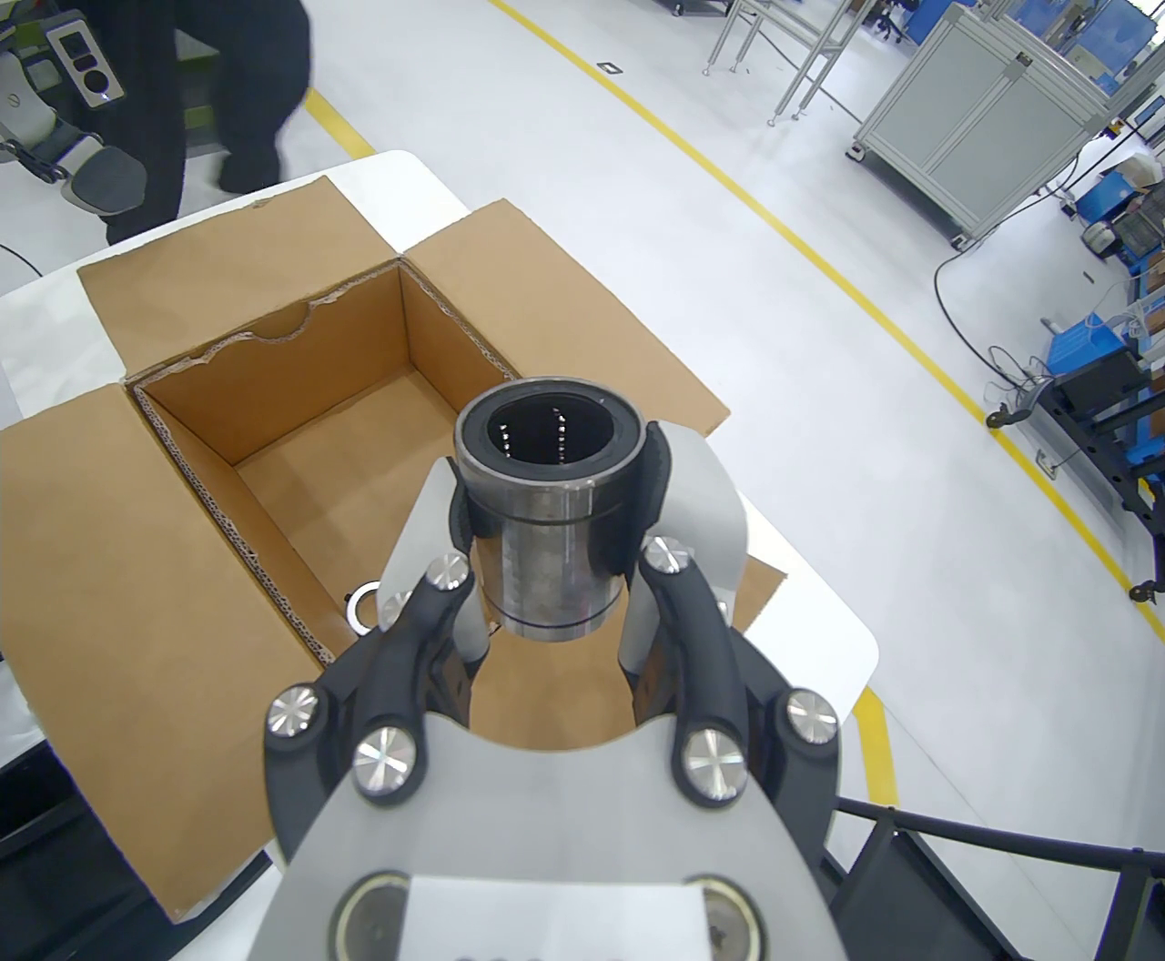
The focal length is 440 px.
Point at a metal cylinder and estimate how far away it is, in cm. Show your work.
Position in the image: (548, 451)
Endpoints: (523, 635), (557, 379)
Size in the image = √((557 − 523)² + (635 − 379)²) = 258 px
Real size ≈ 7.6 cm
Depth = focal length × real size / size in the image = 440 × 7.6 / 258 = 13.0 cm
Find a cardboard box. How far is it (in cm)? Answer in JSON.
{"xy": [192, 519], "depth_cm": 26.9}
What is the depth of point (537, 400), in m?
0.12
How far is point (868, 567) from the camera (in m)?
1.31
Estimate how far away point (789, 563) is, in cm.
52.7
